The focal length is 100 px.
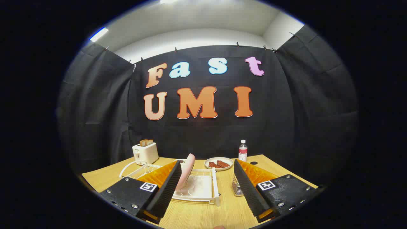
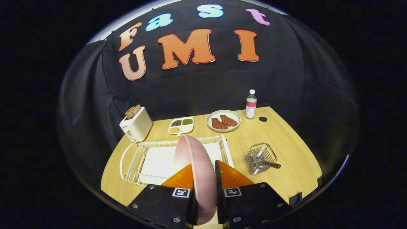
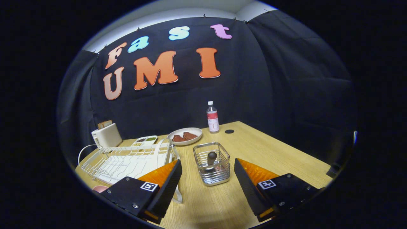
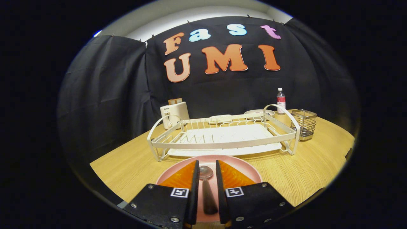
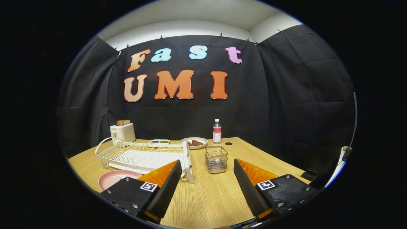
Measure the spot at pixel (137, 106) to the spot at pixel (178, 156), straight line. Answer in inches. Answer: 27.7 inches
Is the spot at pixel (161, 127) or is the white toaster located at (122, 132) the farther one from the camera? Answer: the spot at pixel (161, 127)
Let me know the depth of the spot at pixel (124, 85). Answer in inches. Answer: 30.4 inches
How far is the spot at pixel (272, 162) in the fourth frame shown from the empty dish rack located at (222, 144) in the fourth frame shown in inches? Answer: 5.3 inches
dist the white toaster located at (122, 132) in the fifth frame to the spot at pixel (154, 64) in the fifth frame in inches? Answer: 30.6 inches
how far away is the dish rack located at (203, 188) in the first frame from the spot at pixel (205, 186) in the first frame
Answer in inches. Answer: 0.5 inches
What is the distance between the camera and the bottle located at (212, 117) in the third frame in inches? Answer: 21.2 inches
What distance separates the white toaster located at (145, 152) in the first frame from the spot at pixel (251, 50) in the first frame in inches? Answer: 58.0 inches
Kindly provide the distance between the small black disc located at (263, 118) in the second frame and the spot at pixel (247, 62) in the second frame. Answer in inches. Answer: 17.1 inches
